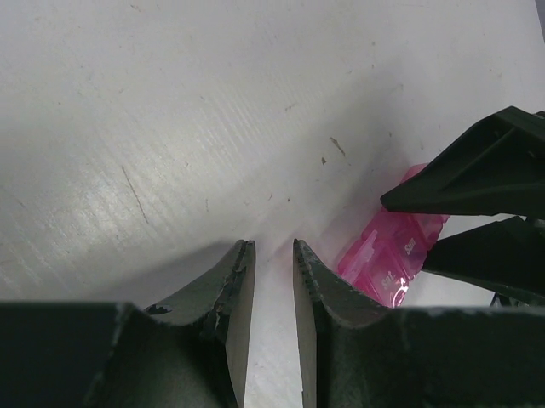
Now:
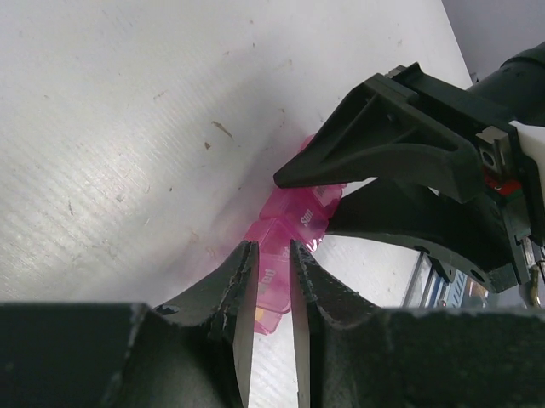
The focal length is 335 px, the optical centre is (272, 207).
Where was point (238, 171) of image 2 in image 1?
[346, 189]
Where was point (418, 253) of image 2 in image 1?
[494, 295]
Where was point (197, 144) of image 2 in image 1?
[315, 158]
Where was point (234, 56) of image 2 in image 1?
[355, 75]
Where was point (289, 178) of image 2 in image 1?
[400, 203]
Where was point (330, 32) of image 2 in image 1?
[439, 60]
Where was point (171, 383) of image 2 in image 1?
on the gripper
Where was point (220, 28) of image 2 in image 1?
[347, 47]
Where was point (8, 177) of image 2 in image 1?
[163, 169]
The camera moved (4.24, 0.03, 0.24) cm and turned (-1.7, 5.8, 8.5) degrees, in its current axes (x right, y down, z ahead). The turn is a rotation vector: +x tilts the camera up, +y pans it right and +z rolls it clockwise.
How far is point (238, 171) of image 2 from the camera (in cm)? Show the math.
In image 1: (346, 189)
Lens distortion: small
Corrected for the turn = (346, 189) rotated by (1.7, -5.8, -8.5) degrees = (307, 171)
Shift in x = 307 - 238 = 69 px
Pixels from centre = 307 - 272 = 35 px
Depth = (focal length * move right - pixels from centre * move ahead) / shift = (335 * 4.24 - 35 * 0.24) / 69 = (1420.4 - 8.4) / 69 = 1412 / 69 = 20.5 cm
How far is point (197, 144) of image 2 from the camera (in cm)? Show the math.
In image 1: (315, 158)
Lens distortion: small
Corrected for the turn = (315, 158) rotated by (1.7, -5.8, -8.5) degrees = (273, 145)
Shift in x = 273 - 197 = 76 px
Pixels from centre = 273 - 272 = 1 px
Depth = (focal length * move right - pixels from centre * move ahead) / shift = (335 * 4.24 - 1 * 0.24) / 76 = (1420.4 - 0.24) / 76 = 1420.16 / 76 = 18.7 cm
